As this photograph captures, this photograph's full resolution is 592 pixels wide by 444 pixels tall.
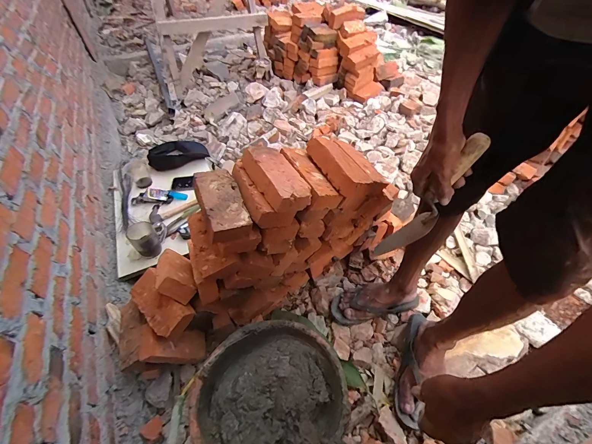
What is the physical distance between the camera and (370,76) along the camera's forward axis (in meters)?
1.58

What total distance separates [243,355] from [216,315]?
139 mm

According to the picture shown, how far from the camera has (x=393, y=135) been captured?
1341 mm

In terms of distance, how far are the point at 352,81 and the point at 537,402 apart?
1.58m

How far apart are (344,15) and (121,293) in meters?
1.58

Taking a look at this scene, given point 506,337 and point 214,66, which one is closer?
point 506,337

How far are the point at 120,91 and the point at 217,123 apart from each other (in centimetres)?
58.8

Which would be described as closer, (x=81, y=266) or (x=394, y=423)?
(x=394, y=423)

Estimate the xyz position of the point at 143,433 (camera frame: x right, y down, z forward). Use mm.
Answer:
(-320, 443, 604)

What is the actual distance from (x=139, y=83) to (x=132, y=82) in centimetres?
5.3

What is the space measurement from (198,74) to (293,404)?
179.9 centimetres

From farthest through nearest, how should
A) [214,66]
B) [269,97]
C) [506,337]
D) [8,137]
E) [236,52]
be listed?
[236,52] > [214,66] > [269,97] > [506,337] > [8,137]

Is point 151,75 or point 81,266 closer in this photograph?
point 81,266

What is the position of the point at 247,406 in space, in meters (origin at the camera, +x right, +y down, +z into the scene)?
(-0.092, 0.351, 0.546)

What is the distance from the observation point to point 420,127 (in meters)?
1.37

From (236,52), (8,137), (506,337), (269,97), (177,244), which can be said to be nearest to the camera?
(8,137)

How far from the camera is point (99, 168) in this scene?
1101 mm

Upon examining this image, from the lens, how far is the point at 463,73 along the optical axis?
15.83 inches

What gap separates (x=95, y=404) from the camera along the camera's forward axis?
570 mm

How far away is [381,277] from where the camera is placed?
907 mm

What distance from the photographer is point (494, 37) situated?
1.235 ft

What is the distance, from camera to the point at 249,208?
55.0cm

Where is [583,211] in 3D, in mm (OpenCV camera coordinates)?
(359, -13, 360)
